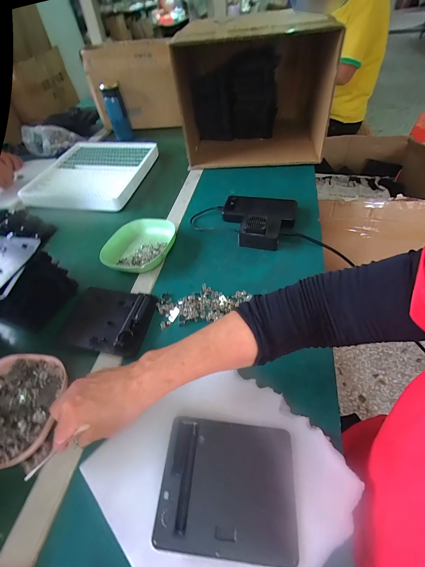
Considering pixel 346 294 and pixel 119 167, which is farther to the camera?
pixel 119 167

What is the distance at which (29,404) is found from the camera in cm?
35.5

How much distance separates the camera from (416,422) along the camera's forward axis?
24.3 cm

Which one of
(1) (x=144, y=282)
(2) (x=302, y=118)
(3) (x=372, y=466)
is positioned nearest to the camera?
(3) (x=372, y=466)

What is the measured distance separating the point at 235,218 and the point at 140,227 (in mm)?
208

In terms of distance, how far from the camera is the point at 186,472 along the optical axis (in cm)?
28.5

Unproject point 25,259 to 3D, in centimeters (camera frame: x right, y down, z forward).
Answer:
(-29.2, -3.8, 42.1)

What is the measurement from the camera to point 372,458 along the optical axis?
11.76 inches

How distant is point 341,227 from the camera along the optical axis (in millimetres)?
872

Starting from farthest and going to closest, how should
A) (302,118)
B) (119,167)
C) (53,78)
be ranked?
(53,78) → (302,118) → (119,167)

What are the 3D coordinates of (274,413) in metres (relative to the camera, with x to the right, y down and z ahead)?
(0.075, 0.157, 0.326)

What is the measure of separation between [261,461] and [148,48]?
1.058 meters

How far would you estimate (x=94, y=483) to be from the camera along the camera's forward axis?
296 millimetres

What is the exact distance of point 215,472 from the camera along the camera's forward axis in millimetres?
287

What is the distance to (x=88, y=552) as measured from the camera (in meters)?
0.266

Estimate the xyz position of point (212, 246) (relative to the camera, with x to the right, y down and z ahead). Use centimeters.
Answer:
(0.0, -7.5, 54.1)

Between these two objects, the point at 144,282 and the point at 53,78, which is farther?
the point at 53,78

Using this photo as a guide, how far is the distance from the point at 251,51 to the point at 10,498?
36.14 inches

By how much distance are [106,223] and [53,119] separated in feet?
2.050

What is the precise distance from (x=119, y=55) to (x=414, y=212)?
1008 millimetres

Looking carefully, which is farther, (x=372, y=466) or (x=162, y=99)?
(x=162, y=99)

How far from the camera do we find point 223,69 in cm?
66.9

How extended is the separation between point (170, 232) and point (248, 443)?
39.7cm
